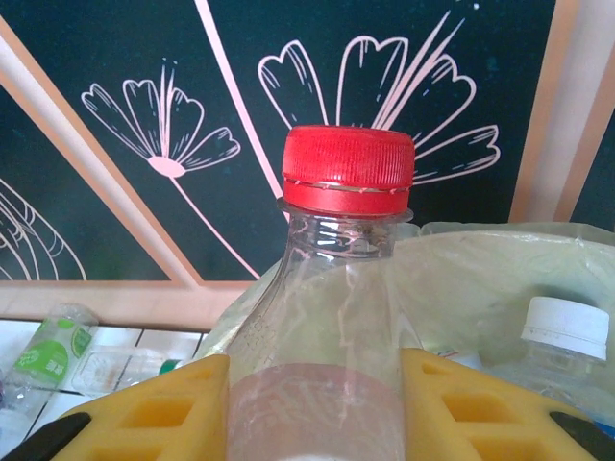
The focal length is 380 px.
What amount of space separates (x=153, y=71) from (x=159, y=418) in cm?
23.3

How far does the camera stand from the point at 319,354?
0.09m

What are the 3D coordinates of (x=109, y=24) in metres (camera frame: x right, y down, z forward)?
(-0.118, -0.125, 0.224)

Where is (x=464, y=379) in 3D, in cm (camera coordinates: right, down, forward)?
(3.1, 2.8, 7.3)

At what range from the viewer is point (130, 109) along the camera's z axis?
269 mm

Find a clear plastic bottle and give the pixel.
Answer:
(336, 288)

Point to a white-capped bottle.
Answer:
[565,330]

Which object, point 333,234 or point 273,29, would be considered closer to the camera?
point 333,234

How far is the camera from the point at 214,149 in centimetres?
28.5

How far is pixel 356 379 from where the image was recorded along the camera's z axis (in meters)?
0.09

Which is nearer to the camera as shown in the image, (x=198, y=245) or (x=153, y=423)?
(x=153, y=423)

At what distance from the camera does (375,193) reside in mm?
86

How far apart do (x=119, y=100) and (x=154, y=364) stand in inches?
14.62

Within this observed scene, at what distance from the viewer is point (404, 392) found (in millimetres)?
75

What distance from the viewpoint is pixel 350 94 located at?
9.23 inches

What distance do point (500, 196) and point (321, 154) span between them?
0.772ft

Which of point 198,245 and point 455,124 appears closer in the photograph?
point 455,124

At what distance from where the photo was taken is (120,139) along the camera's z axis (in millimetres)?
292

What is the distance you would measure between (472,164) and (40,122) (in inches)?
12.74
